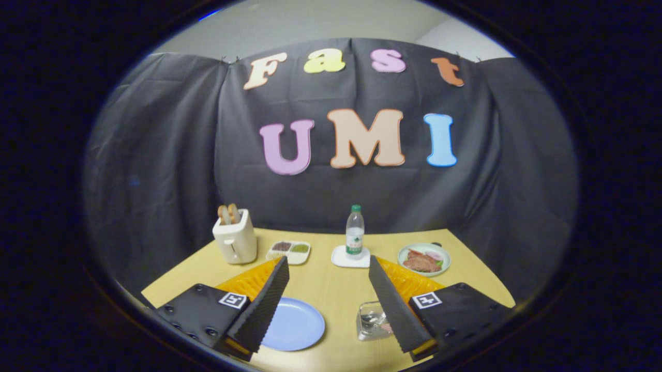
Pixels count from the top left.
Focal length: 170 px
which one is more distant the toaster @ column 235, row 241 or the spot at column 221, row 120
The spot at column 221, row 120, I'd say.
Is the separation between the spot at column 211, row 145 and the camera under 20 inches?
Nope.
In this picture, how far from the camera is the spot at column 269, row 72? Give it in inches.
Around 27.1 inches.
